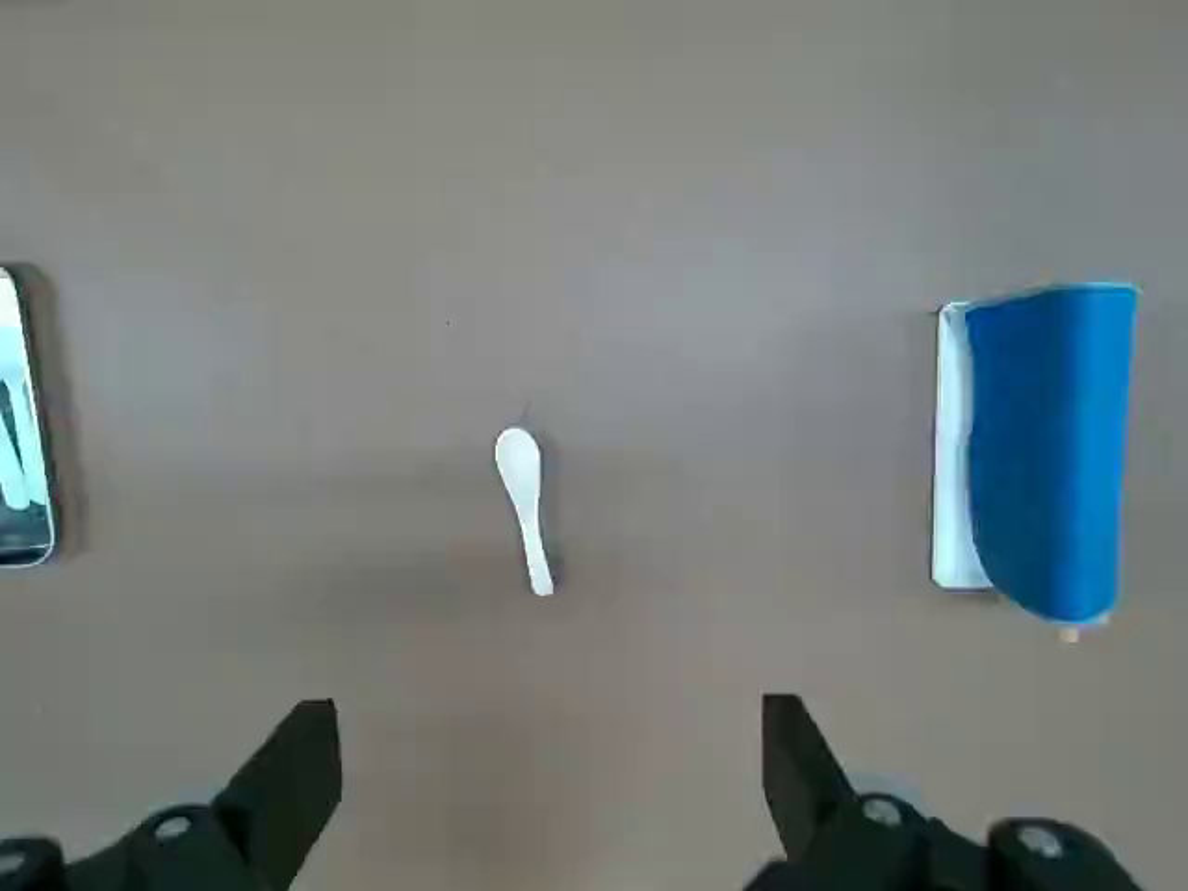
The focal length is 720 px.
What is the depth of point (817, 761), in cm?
10.9
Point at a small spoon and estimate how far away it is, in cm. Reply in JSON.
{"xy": [516, 453], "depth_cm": 59.7}
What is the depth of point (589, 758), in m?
0.642
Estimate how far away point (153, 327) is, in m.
0.614
